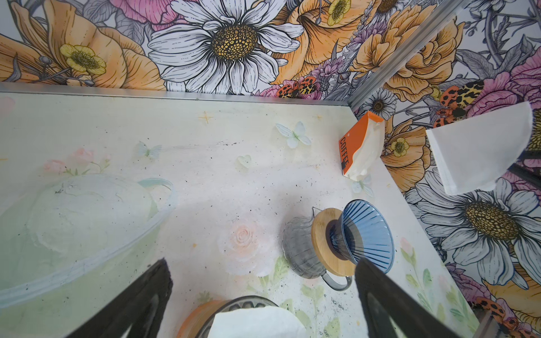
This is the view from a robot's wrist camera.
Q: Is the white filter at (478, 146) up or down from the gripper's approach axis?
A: Move down.
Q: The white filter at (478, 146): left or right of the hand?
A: Right!
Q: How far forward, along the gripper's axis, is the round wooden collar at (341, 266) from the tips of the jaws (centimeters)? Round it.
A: Looks like 13 cm.
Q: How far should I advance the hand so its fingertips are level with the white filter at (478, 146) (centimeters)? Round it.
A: That'd be 20 cm.
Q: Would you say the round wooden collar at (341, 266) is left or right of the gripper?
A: Easy: right.
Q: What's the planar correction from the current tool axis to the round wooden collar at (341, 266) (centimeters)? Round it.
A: Move 12 cm right and 18 cm down.
